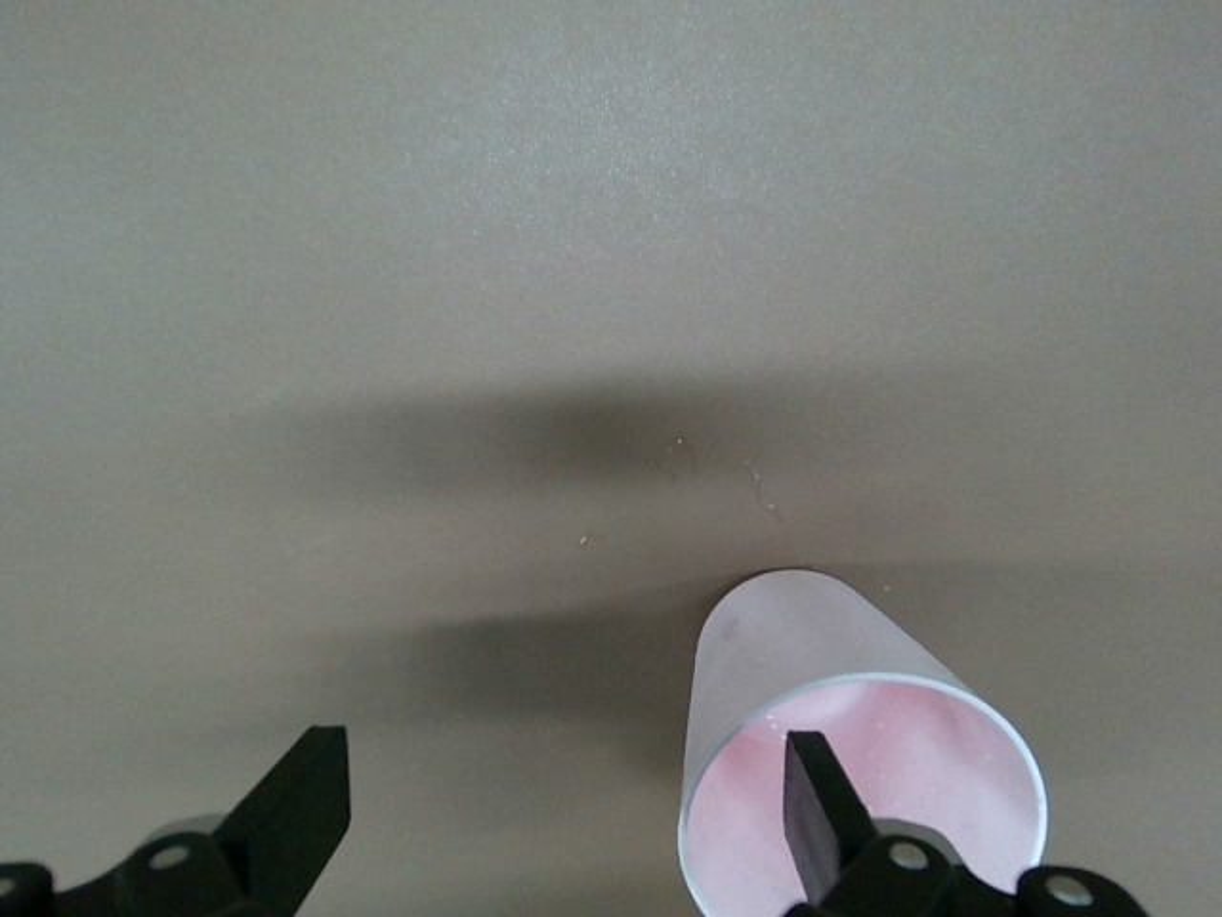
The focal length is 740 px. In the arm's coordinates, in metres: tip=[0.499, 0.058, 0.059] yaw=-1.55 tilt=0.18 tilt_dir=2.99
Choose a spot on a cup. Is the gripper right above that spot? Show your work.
Cup: pixel (795, 654)
Going straight down, the gripper lands at: (590, 608)
Error right in the image ≈ 0.050 m
Error up in the image ≈ 0.018 m, after correcting for the viewing angle (in raw pixels, the point is below the landing spot)
Image right, in the arm's axes = (cos(yaw), sin(yaw)) = (cos(-1.55), sin(-1.55)) = (0.021, -1.000)
Image up, in the arm's axes = (-sin(yaw), cos(yaw)) = (1.000, 0.021)
Move = error right × image right + error up × image up = 0.050 × (0.021, -1.000) + 0.018 × (1.000, 0.021) = (0.019, -0.050) m
New position = tip + move = (0.499, 0.058) + (0.019, -0.050) = (0.518, 0.008) m
Length of the move = √(0.019² + (-0.050)²) = 0.053 m
Lined up (within 0.02 m)? 0.053 ≥ 0.02, so no
